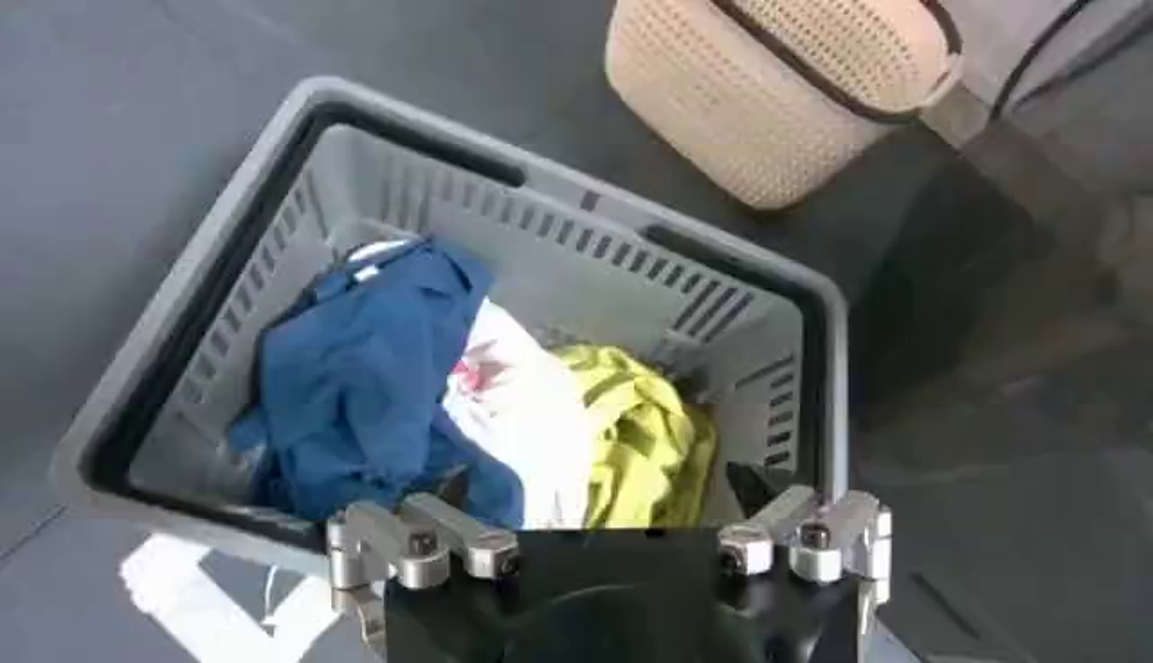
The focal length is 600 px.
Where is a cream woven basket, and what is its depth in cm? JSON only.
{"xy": [770, 83], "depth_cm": 58.4}
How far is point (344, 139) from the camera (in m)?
0.427
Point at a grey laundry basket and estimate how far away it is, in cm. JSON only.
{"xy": [363, 172], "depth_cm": 45.1}
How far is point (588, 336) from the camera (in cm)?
56.2
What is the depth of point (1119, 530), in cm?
37.8
